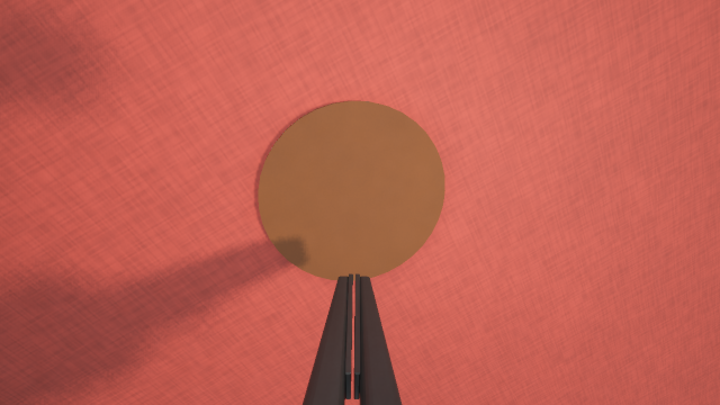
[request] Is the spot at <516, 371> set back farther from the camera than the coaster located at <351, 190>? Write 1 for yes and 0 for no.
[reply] 1
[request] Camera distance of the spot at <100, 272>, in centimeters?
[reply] about 16.3 centimeters
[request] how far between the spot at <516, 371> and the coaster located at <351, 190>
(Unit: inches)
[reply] about 7.8 inches
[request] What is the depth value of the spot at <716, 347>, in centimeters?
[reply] about 28.6 centimeters
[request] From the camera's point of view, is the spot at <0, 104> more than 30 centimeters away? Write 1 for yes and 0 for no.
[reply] 0
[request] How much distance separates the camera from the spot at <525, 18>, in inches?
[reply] about 6.3 inches
